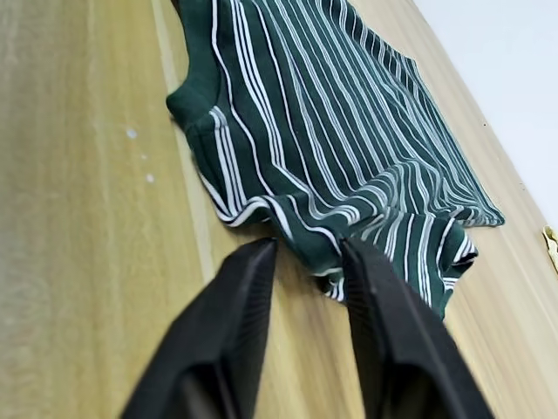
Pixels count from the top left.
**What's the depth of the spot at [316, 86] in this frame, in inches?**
8 in

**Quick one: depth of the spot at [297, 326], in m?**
0.13 m

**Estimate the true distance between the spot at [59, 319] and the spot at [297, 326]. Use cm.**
9 cm

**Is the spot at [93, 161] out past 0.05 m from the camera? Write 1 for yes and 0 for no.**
1

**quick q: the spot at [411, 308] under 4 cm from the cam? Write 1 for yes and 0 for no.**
0

